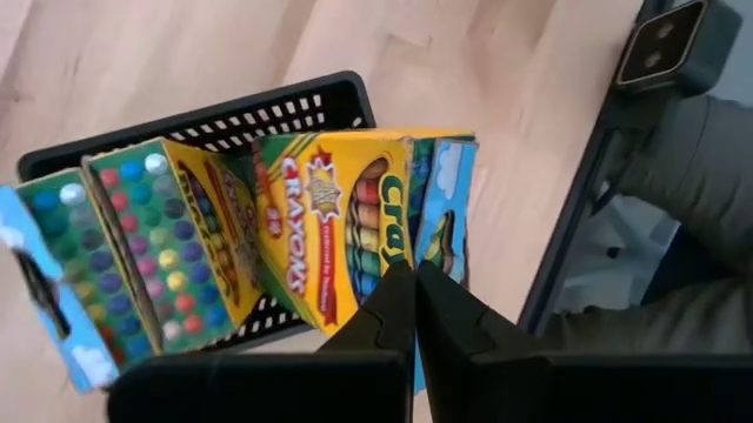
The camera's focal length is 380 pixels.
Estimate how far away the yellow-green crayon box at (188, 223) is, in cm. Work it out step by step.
True span ≈ 7.1 cm
Opposite edges: (154, 139), (231, 330)
Span in pixels = √((231 − 154)² + (330 − 139)²) = 206 px
Distance = focal length × true span / span in pixels = 380 × 7.1 / 206 = 13.1 cm
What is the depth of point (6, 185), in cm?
21.1
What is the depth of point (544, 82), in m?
0.25
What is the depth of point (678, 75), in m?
0.21
